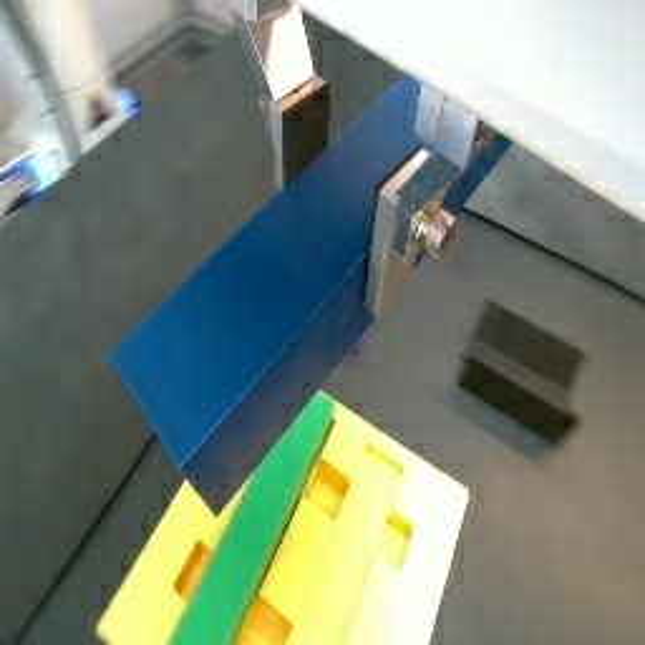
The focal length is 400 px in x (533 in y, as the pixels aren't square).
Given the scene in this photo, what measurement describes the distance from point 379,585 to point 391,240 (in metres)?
0.267

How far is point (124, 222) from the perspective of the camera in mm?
413

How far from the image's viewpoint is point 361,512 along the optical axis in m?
0.354

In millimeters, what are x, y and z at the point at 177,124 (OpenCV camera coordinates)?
(-158, -174, 453)

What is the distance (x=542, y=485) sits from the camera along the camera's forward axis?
0.418 metres

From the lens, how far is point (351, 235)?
0.148 meters

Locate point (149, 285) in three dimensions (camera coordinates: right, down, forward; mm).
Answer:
(-180, -32, 430)

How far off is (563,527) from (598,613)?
5.8cm

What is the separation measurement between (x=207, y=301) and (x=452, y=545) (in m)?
0.295

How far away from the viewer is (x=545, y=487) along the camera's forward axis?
417 mm

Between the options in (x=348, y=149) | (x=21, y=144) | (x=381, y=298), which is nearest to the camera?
(x=381, y=298)

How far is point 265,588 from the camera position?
32.0 cm

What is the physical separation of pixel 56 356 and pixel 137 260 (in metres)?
0.105

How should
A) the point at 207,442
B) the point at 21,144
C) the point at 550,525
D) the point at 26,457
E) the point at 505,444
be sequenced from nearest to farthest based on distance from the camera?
1. the point at 207,442
2. the point at 26,457
3. the point at 550,525
4. the point at 505,444
5. the point at 21,144

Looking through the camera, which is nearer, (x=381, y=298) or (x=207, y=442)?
(x=207, y=442)

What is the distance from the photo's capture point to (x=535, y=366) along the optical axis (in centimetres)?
47.5

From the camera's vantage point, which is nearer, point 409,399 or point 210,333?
point 210,333

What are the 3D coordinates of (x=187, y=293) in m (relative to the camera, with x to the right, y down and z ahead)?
(-0.043, -0.008, 0.134)

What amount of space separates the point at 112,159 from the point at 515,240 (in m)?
0.542

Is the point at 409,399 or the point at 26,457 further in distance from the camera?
the point at 409,399

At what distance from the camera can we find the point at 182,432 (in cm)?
11.3

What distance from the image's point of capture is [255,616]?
333mm

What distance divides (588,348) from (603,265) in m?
0.113
